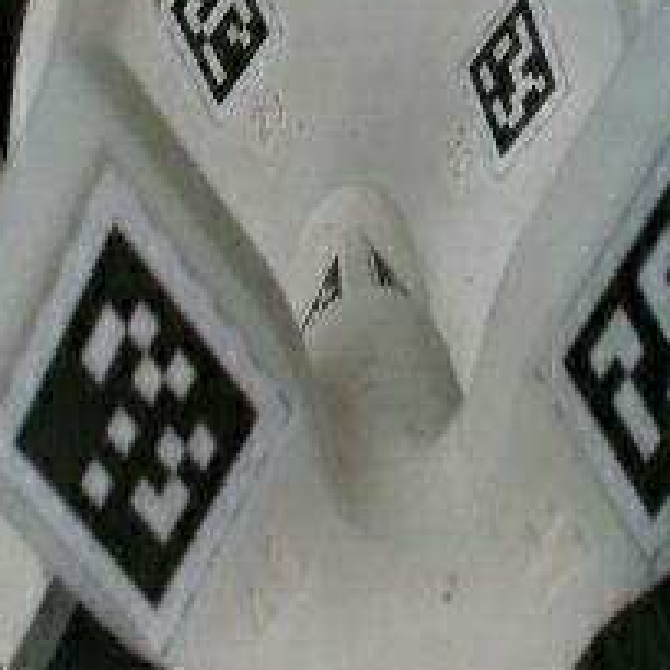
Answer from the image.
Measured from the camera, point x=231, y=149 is 160mm away.
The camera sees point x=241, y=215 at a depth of 164mm.
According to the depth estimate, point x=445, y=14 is 155mm from the camera.
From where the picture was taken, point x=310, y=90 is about 157mm away.
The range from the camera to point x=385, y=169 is 164mm.
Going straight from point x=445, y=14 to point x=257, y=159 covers 62mm.
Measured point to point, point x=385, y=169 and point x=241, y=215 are 47mm apart.
